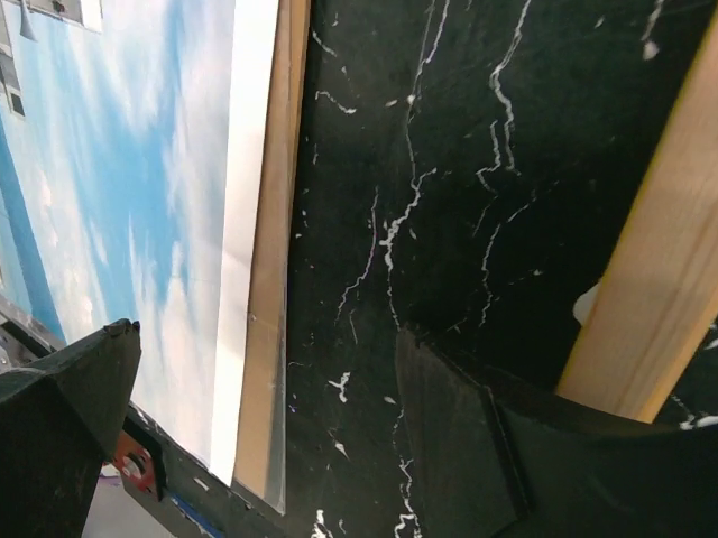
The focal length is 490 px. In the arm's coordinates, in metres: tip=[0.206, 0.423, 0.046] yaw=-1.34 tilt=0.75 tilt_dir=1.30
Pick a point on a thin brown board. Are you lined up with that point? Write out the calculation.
Thin brown board: at (692, 232)
Going straight down, the gripper lands at: (316, 292)
Error right in the picture ≈ 0.090 m
Error up in the picture ≈ 0.050 m
Picture right, in the arm's axes = (cos(yaw), sin(yaw)) = (cos(-1.34), sin(-1.34)) = (0.229, -0.973)
Picture up, in the arm's axes = (-sin(yaw), cos(yaw)) = (0.973, 0.229)
Move = error right · picture right + error up · picture up = 0.090 · (0.229, -0.973) + 0.050 · (0.973, 0.229) = (0.069, -0.076) m
Goal = tip + move = (0.206, 0.423) + (0.069, -0.076) = (0.275, 0.347) m
Distance to move = √(0.069² + (-0.076)²) = 0.103 m
Lined up (within 0.02 m)? 0.103 ≥ 0.02, so no
